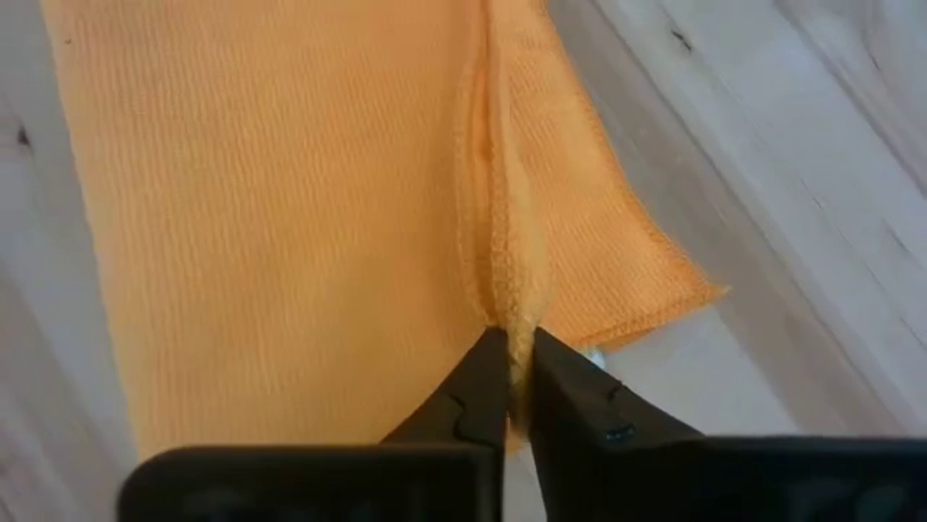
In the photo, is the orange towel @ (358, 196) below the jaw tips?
no
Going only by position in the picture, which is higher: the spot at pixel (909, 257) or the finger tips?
the spot at pixel (909, 257)
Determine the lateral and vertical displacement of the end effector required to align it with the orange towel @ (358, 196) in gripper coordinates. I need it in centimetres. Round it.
4 left, 2 up
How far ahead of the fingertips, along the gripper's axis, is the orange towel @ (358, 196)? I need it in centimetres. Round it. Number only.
5
